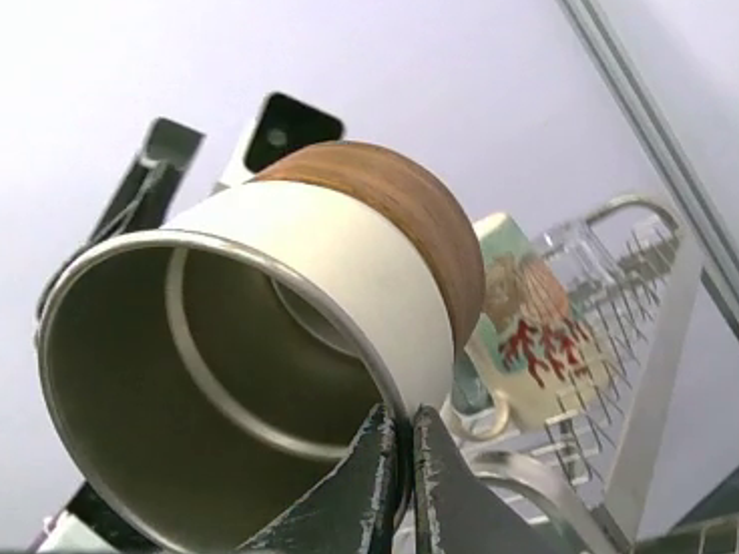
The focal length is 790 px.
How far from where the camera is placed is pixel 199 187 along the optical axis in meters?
0.830

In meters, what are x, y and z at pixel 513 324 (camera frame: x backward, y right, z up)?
(-0.528, 0.098, -0.032)

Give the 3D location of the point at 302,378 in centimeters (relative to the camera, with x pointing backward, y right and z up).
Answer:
(-19.8, -1.7, -2.6)

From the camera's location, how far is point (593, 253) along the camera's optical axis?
2.037 ft

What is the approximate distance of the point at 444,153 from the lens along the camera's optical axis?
906 millimetres

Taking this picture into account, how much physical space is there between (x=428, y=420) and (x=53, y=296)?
7.4cm

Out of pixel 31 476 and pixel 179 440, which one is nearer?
pixel 179 440

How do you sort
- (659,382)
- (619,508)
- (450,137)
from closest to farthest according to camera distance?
(619,508) < (659,382) < (450,137)

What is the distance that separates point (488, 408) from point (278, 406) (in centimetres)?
44.6

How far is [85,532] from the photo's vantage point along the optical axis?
0.430 meters

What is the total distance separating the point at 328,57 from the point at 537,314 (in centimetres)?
45.9

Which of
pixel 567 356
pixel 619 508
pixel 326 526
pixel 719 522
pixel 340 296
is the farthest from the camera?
pixel 719 522

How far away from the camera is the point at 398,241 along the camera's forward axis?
16.2 centimetres

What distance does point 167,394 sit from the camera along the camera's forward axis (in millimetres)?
184

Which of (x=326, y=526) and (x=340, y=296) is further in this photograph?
(x=340, y=296)

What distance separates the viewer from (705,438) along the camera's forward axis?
94.2 centimetres

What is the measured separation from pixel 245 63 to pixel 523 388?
491 mm

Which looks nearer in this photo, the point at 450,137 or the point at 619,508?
the point at 619,508

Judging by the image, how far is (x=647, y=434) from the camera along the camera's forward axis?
41.7cm

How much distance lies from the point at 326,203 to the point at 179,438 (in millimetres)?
66

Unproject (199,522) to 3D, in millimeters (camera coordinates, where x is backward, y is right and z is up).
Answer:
(-170, -37, -54)

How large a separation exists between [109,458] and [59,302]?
0.126 feet

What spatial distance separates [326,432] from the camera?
7.53 inches
